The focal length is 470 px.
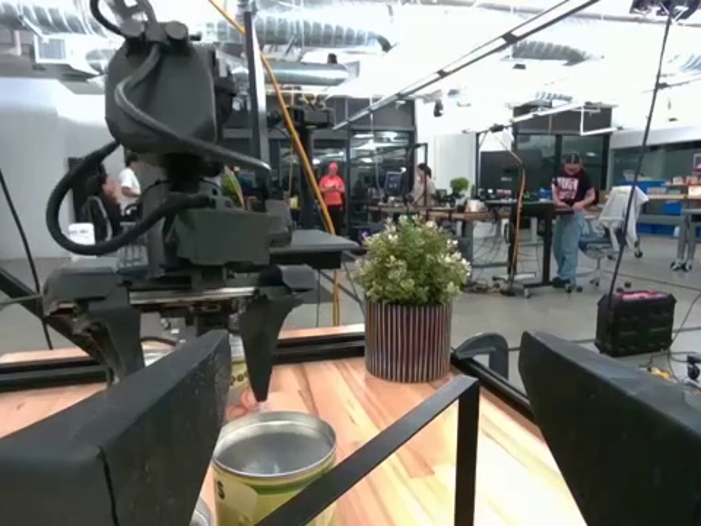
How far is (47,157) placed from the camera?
15.337 ft

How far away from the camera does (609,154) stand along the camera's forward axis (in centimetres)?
502.3

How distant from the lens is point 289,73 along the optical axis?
15.627 feet

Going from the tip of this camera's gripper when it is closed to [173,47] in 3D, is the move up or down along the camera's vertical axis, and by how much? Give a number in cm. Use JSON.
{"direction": "up", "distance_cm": 14.3}

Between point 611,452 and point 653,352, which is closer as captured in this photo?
point 611,452

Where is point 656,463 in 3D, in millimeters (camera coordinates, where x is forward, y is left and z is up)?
(69, -45, -29)

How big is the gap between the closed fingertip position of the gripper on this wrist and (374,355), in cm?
61.3

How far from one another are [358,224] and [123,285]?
4.712 m

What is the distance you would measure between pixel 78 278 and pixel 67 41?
16.682 feet

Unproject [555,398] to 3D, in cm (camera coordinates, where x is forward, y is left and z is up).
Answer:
(9.4, -4.0, -2.7)

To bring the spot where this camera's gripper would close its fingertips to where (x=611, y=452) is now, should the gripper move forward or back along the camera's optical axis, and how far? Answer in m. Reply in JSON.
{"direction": "back", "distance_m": 0.031}

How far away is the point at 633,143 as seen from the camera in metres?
4.976

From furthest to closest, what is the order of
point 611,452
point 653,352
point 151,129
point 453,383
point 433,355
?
point 653,352 > point 433,355 > point 151,129 > point 453,383 > point 611,452

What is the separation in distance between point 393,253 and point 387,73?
4.694 metres

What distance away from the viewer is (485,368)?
0.699 meters

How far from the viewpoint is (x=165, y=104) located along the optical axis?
10.27 inches

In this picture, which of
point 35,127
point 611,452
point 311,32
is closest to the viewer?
point 611,452

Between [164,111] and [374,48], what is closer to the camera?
[164,111]

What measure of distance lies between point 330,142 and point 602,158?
2.877 metres

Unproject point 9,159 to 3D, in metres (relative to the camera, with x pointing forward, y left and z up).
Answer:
(4.596, 3.400, 1.026)

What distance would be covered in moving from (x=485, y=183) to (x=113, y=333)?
16.262 feet

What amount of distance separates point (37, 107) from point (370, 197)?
3.460 meters

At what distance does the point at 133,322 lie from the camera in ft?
0.924

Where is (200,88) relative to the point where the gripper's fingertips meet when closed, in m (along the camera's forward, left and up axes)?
(0.159, 0.094, 0.119)

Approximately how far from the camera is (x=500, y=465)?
1.580 feet

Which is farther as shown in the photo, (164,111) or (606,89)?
(606,89)

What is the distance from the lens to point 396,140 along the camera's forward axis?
505.4 cm
